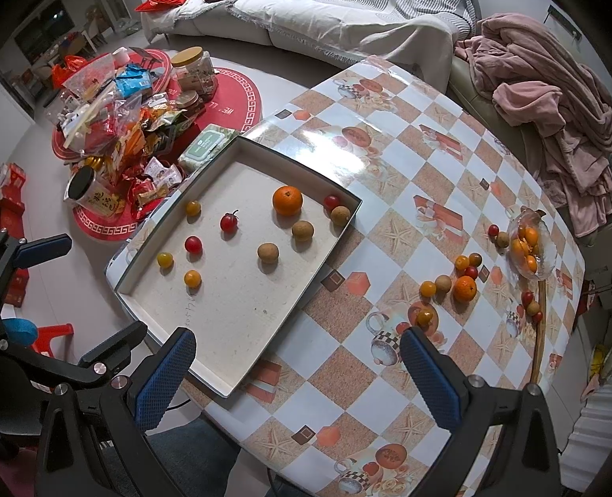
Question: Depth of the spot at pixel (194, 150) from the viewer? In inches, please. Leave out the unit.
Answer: 20.5

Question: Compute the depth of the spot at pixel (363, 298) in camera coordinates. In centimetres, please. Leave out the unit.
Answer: 29.7

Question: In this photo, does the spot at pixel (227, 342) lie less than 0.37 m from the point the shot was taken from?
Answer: Yes

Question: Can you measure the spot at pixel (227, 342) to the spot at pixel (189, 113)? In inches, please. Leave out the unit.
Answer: 26.7

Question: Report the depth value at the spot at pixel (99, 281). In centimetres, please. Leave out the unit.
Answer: 85.4

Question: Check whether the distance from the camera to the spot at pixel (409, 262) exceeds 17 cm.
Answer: Yes

